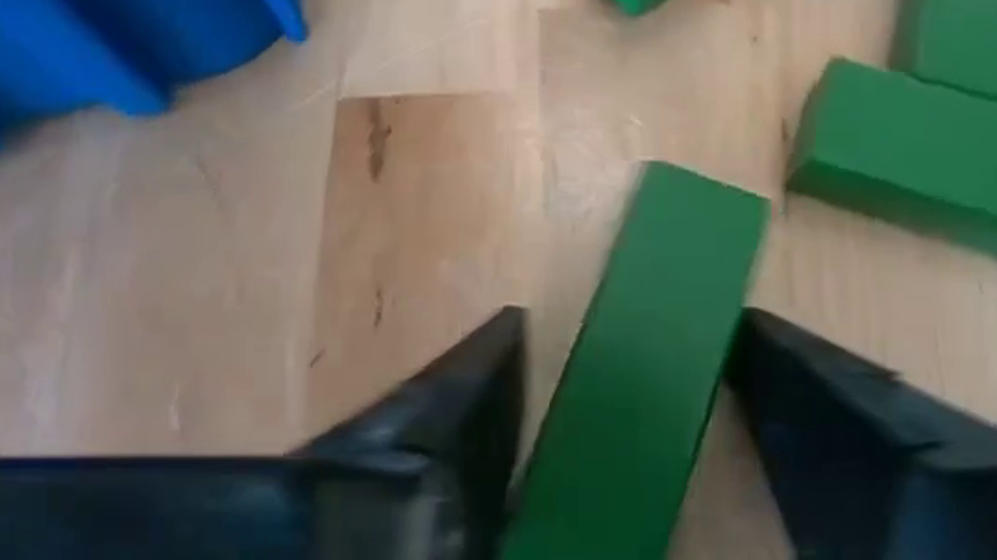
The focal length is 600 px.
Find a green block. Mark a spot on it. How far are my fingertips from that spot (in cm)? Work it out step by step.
Where the fingertips would meet: pixel (638, 337), depth ≈ 11.0 cm
Green block: pixel (635, 396), depth ≈ 8.6 cm
Ahead = object depth − fingertip depth = 8.6 − 11.0 = -2.4 cm
Right of the fingertips ≈ -0.3 cm
Down from the fingertips ≈ 0.4 cm
Distance = √(ahead² + right² + down²) = √((-2.4)² + (-0.3)² + 0.4²) = 2.5 cm
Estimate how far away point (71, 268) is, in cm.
10.3
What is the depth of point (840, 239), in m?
0.100
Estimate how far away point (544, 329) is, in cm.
9.6
